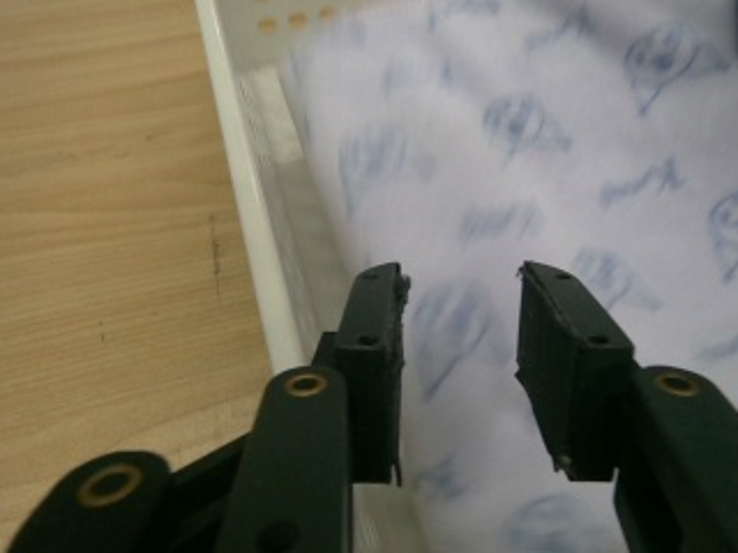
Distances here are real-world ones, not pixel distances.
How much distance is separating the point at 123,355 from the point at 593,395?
16.7 cm

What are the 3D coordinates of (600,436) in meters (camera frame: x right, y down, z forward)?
(0.036, 0.025, 0.074)

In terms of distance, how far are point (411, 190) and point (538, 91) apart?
0.058m

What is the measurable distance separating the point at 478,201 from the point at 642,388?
100 mm

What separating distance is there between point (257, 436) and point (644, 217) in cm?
14.4

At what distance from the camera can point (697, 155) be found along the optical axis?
6.14 inches

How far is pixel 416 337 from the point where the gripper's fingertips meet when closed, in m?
0.027

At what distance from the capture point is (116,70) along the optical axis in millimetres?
266

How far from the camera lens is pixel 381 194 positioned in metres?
0.162

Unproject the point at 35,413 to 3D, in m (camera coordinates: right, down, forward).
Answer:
(-0.112, 0.047, 0.178)

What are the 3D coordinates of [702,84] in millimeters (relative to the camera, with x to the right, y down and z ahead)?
(111, -64, 157)

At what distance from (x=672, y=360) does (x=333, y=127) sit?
13.1 centimetres

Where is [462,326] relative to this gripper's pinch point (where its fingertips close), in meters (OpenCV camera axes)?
(0.007, 0.006, 0.026)

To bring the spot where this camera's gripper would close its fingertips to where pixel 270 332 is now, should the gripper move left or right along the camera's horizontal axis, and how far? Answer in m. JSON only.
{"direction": "left", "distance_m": 0.038}

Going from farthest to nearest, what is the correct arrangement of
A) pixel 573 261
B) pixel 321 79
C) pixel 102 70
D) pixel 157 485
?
pixel 102 70 > pixel 321 79 > pixel 573 261 > pixel 157 485

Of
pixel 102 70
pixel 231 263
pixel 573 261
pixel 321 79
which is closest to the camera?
pixel 573 261

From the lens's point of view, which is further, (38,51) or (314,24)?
(38,51)

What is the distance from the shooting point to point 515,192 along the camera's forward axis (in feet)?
0.521

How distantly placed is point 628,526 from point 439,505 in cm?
5.9

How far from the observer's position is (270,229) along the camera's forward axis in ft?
0.367

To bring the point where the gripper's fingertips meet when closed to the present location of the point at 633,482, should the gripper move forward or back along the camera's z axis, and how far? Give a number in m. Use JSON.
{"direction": "back", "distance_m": 0.045}

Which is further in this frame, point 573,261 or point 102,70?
point 102,70

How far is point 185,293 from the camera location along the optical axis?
0.199 metres

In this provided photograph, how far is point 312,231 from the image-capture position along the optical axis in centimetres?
20.8

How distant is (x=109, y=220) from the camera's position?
0.715 ft

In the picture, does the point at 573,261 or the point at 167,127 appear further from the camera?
the point at 167,127

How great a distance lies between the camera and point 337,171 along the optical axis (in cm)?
16.8
